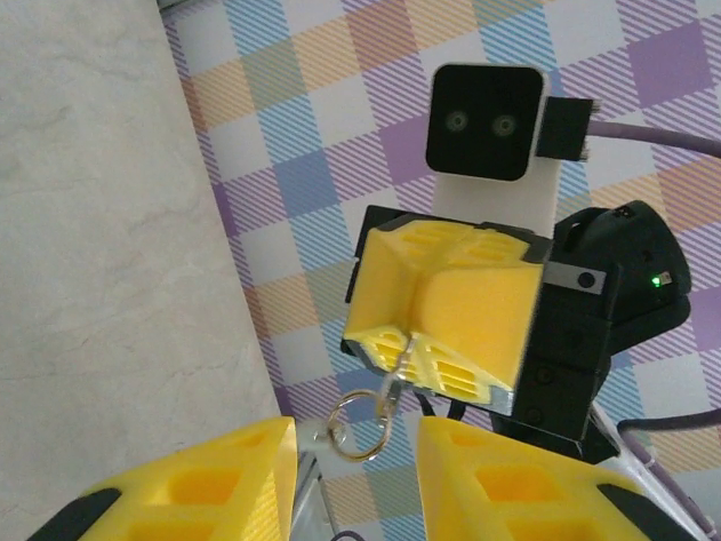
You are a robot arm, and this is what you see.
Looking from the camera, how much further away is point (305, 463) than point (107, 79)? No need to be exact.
23 cm
